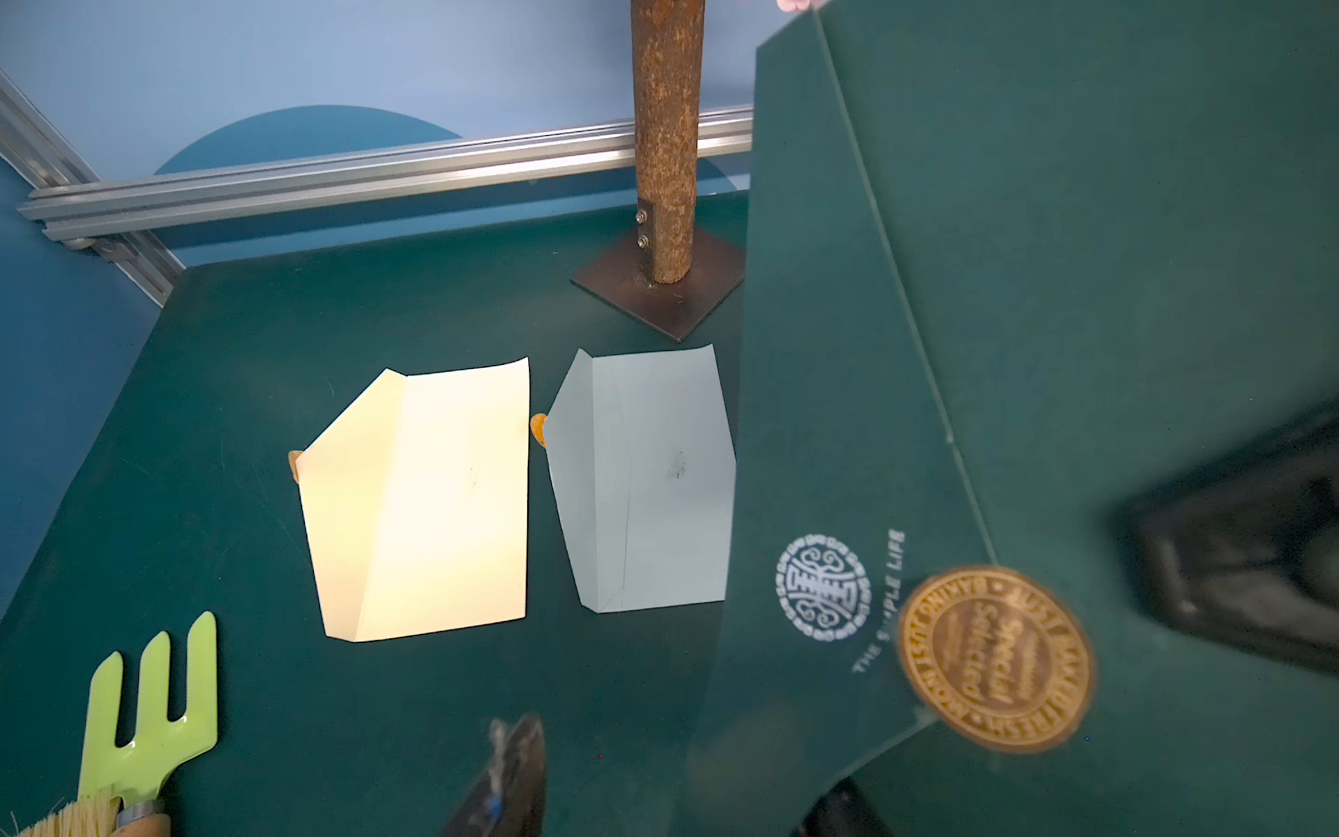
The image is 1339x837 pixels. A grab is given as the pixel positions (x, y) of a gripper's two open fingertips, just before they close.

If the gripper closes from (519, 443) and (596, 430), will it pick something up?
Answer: Yes

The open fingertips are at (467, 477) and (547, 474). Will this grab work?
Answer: No

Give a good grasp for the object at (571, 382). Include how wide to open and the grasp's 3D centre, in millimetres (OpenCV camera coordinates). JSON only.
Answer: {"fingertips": [[513, 459], [600, 447]], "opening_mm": 63, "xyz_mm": [-75, -1, 338]}

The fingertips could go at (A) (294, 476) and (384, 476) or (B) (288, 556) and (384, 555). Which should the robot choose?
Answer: A

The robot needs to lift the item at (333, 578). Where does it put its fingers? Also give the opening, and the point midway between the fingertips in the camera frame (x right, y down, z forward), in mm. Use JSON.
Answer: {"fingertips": [[285, 500], [390, 465]], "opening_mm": 73, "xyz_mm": [-233, 18, 339]}

